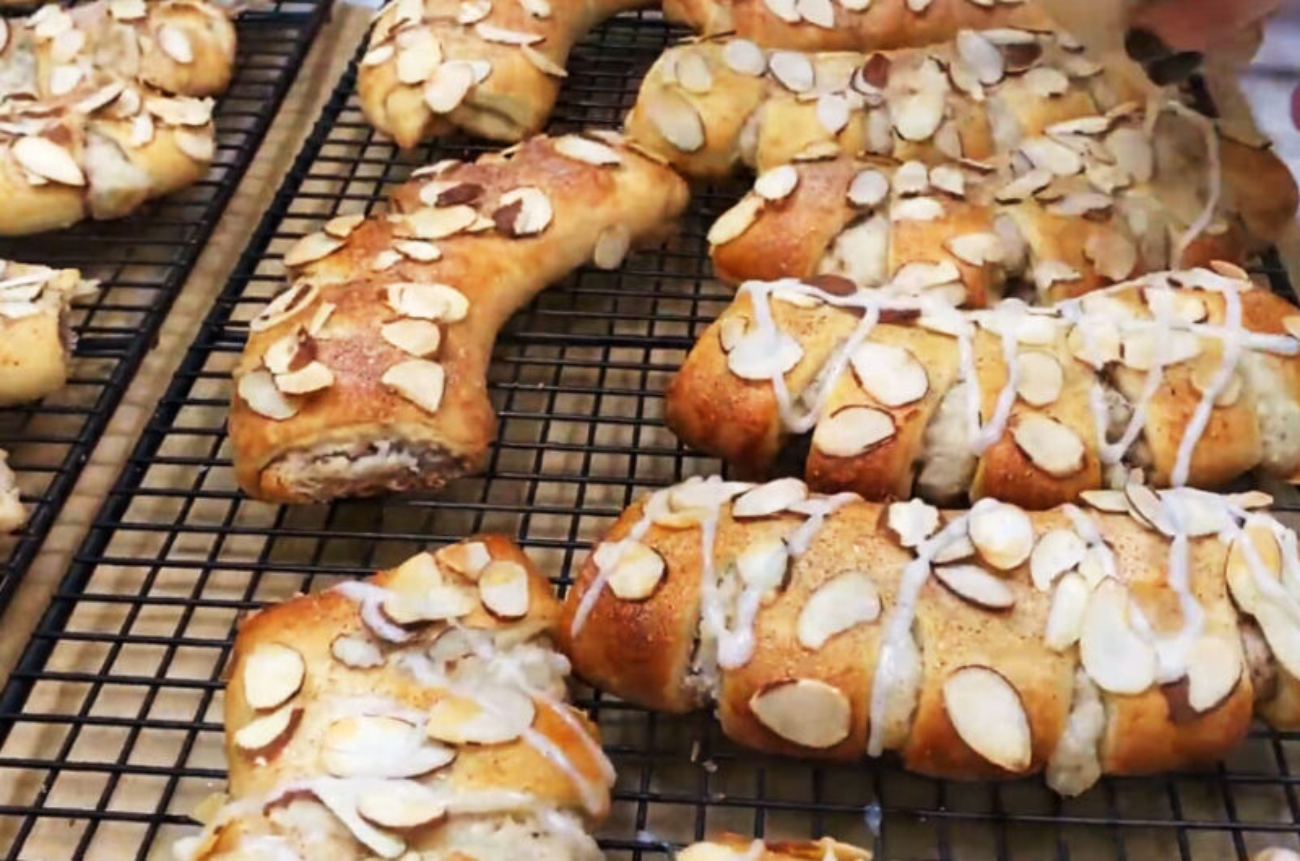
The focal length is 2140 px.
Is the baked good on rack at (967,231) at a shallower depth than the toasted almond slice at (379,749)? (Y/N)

N

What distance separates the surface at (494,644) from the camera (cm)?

38.1 cm

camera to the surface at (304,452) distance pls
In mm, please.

419 mm

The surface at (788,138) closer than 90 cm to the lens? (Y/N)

Y

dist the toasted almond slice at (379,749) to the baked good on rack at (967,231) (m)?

0.172 m

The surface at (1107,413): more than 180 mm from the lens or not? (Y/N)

Y

